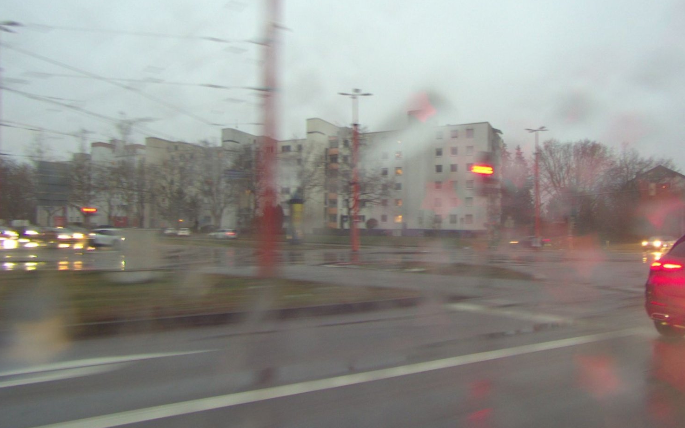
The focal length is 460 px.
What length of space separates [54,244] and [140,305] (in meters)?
33.2

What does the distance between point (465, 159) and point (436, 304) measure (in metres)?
71.7

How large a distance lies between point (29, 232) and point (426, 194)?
5646cm

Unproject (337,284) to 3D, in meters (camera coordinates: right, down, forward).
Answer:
(-0.13, 1.74, 11.71)

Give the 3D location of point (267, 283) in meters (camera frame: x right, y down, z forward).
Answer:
(-1.76, 1.58, 10.75)

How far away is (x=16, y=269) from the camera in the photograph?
15511mm

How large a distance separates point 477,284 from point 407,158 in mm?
66360

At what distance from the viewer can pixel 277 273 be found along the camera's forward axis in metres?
13.5

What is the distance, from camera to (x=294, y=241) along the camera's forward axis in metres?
44.6

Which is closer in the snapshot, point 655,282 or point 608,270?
point 655,282

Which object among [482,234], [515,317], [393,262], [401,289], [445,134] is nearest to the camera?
[515,317]

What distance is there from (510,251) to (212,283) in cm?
771

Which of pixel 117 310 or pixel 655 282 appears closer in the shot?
pixel 655 282

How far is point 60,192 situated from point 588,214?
66.1m

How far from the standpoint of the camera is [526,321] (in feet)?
23.8

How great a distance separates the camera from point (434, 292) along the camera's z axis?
955 centimetres

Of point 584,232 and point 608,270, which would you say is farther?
point 584,232

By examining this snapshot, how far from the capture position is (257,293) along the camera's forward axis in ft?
30.2

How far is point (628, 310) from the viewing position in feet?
18.8

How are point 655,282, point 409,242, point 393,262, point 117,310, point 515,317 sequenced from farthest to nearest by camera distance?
point 409,242 > point 393,262 > point 515,317 > point 117,310 > point 655,282

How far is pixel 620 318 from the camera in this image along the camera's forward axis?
5787mm

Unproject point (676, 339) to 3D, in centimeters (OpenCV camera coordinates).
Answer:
(381, 137, 514)

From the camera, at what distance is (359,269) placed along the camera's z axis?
16752 millimetres
